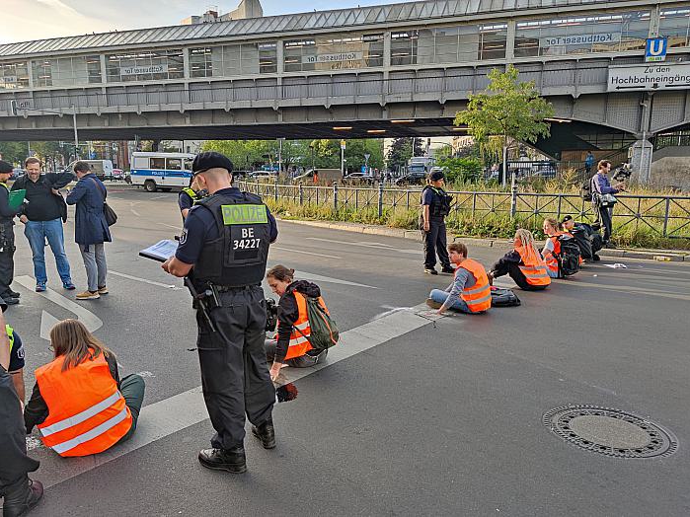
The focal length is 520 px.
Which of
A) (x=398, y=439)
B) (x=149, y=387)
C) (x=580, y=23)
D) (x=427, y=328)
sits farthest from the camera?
(x=580, y=23)

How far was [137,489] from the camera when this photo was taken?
122 inches

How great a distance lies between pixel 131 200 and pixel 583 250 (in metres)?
26.6

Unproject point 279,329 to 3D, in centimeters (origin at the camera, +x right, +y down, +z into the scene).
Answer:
(-58, 63, 462)

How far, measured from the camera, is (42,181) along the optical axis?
754 cm

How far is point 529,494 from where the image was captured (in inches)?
122

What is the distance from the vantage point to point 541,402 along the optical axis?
4.36 meters

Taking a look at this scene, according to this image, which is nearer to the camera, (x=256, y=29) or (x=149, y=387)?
(x=149, y=387)

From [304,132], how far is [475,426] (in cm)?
4301

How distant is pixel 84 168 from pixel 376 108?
28417 millimetres

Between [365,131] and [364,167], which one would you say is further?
[364,167]

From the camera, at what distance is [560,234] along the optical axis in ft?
31.1

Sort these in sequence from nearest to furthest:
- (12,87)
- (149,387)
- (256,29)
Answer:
(149,387) → (256,29) → (12,87)

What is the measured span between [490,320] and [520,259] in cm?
187

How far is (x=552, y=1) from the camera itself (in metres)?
32.9

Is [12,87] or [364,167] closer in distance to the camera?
[12,87]

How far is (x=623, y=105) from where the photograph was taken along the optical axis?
99.1ft

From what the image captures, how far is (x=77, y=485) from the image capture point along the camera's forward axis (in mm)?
3150

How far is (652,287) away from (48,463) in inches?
353

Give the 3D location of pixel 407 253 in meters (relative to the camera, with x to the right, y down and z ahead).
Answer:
(1.46, -0.13, 12.21)

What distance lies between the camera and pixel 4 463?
8.93 feet

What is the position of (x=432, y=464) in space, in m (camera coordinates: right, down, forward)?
(0.57, 1.35, 3.41)

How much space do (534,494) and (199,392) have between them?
2743 millimetres
